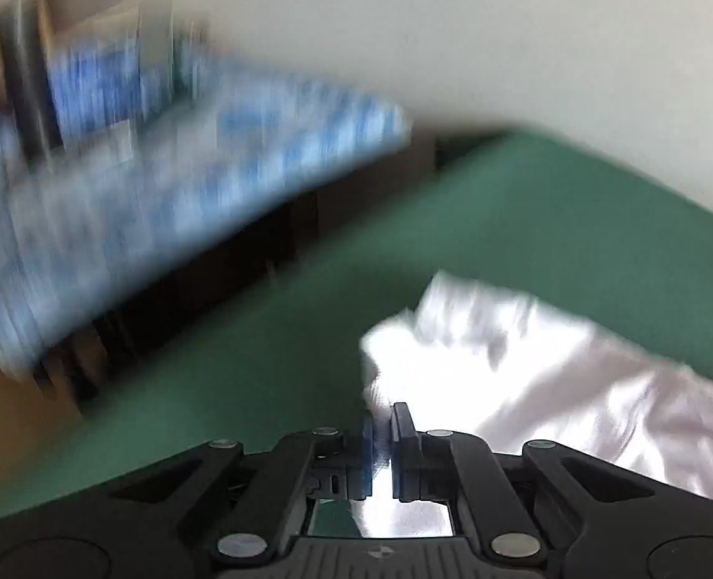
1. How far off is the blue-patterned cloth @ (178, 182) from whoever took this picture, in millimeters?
About 395 millimeters.
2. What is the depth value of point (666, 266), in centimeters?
About 29.3 centimeters.
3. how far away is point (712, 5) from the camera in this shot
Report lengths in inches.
About 9.9 inches.
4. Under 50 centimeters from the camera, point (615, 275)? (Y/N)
Y.
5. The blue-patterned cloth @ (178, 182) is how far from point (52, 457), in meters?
About 0.274 meters.
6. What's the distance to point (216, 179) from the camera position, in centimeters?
About 39.6 centimeters.
